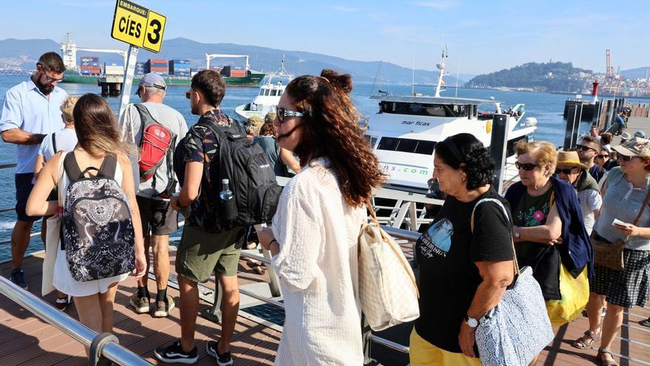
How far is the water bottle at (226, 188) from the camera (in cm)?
280.9
